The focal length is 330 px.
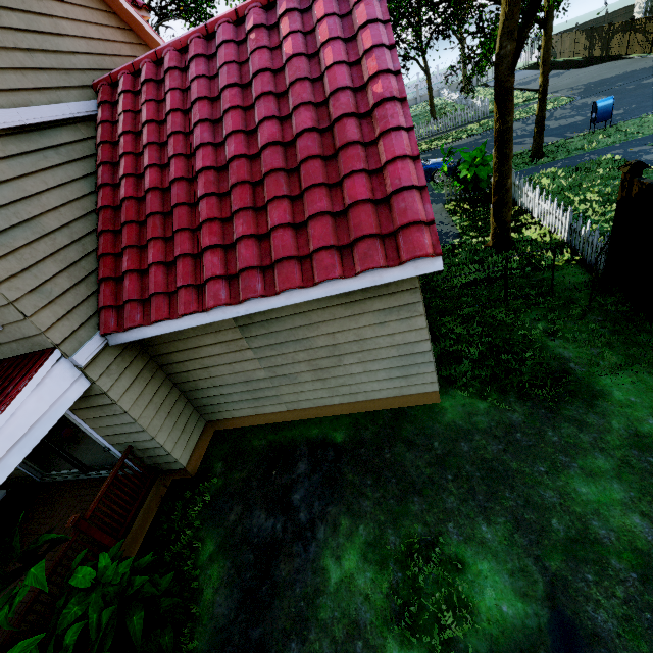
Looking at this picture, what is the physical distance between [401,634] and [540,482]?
2.66m

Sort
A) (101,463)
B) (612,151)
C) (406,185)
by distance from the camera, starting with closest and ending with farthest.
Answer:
1. (406,185)
2. (101,463)
3. (612,151)

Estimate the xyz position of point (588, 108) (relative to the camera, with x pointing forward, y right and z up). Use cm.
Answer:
(1825, 1463, 1218)

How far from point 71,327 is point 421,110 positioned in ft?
135

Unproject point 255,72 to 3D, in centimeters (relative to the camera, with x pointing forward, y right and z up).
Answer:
(490, -106, 380)

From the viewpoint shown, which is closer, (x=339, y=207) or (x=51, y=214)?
(x=339, y=207)

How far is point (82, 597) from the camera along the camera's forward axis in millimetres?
3721

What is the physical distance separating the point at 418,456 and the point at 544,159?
1482cm

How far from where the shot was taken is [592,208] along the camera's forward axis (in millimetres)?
9758

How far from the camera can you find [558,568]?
12.6 feet

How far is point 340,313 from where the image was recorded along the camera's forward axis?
510 centimetres

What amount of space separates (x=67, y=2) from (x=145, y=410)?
24.6ft

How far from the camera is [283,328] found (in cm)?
539

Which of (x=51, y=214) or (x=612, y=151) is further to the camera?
(x=612, y=151)

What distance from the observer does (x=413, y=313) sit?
4.96 meters

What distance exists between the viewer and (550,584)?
375 centimetres

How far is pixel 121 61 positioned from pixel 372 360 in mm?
8125

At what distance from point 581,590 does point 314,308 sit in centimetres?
463

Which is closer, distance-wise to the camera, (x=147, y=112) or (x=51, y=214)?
(x=51, y=214)

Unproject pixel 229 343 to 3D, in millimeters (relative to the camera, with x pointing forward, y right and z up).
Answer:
(5746, -1715, -296)

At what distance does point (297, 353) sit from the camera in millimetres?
5727

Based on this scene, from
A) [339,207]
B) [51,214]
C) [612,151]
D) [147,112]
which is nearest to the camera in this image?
[339,207]

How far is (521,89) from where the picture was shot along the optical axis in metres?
29.0
